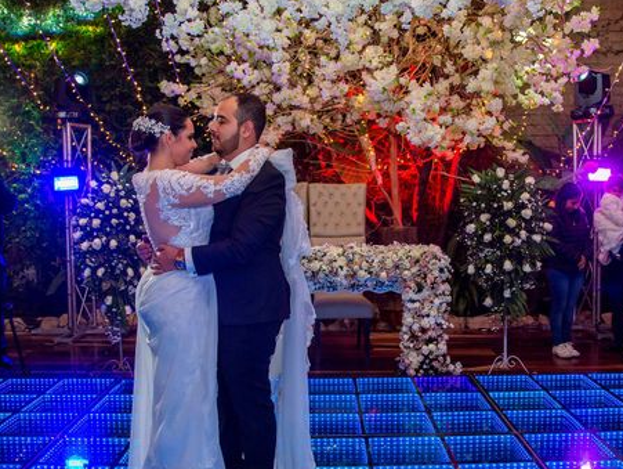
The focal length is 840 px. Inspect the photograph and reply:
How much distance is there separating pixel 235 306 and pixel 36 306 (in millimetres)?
6671

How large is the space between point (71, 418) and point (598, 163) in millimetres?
5848

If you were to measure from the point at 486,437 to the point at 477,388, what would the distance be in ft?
4.00

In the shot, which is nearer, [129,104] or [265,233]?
[265,233]

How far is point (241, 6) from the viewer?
261 inches

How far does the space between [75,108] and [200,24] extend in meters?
1.99

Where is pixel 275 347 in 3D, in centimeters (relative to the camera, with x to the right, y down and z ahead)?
(-16, 49, 365)

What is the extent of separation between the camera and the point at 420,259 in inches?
247

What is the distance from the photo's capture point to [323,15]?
22.0 feet

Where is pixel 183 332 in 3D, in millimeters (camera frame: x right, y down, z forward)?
(-515, 393, 3366)

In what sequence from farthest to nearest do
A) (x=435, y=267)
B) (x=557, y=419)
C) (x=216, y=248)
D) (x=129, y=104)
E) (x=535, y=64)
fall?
1. (x=129, y=104)
2. (x=535, y=64)
3. (x=435, y=267)
4. (x=557, y=419)
5. (x=216, y=248)

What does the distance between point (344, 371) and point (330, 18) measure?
2689 millimetres

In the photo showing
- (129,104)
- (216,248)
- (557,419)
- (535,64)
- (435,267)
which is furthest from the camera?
(129,104)

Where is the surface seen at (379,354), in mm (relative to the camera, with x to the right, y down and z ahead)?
(596, 1059, 7411)

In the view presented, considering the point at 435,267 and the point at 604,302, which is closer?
the point at 435,267

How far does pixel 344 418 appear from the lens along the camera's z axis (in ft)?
16.5

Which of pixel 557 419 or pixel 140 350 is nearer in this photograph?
pixel 140 350

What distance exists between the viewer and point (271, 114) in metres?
8.31

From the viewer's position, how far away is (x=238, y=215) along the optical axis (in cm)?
335

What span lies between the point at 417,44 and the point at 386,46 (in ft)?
1.01

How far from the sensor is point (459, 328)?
9.01 metres

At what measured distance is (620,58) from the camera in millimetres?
9998

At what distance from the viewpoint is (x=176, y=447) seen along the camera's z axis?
10.9 feet
